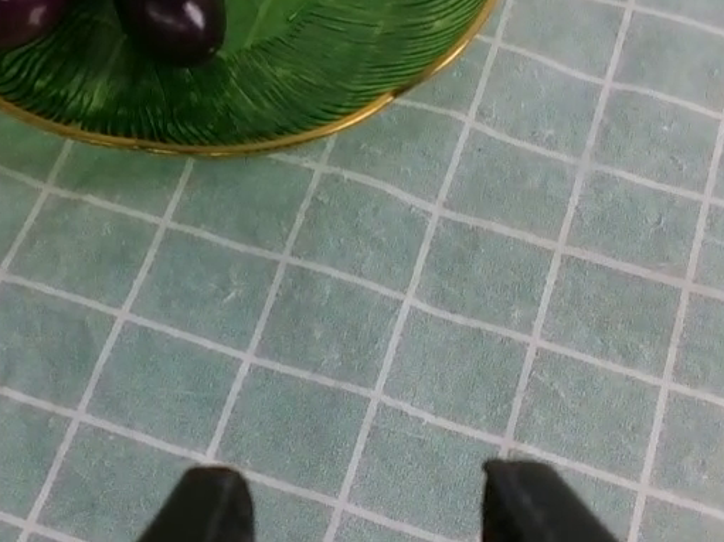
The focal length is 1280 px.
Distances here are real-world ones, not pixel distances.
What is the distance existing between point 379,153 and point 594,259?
90mm

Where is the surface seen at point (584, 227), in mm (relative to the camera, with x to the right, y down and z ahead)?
(84, -17, 487)

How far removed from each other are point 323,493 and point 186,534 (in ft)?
1.115

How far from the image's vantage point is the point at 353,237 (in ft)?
1.561

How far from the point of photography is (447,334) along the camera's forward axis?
18.31 inches

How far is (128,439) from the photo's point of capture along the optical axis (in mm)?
440

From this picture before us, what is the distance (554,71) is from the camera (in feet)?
1.696

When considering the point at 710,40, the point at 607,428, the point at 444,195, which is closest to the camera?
the point at 607,428

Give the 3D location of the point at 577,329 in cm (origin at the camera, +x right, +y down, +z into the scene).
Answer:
(7.8, 2.1, 46.8)

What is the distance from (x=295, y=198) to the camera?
481 millimetres

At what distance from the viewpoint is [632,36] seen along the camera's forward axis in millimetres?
527

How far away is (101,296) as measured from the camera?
462 millimetres

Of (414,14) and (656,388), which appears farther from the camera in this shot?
(414,14)

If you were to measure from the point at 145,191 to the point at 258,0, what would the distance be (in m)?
0.099

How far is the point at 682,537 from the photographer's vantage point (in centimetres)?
43.7

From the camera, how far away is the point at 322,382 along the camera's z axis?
45.2cm

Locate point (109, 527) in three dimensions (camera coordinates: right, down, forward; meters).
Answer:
(-0.084, 0.085, 0.427)

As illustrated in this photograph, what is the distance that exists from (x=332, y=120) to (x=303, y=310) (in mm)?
70

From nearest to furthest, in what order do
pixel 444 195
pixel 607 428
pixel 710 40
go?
1. pixel 607 428
2. pixel 444 195
3. pixel 710 40

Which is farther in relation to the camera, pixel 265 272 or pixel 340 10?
pixel 340 10

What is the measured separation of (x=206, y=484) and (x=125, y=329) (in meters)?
0.353

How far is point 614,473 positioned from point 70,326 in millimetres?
197

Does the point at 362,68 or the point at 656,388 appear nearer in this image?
the point at 656,388
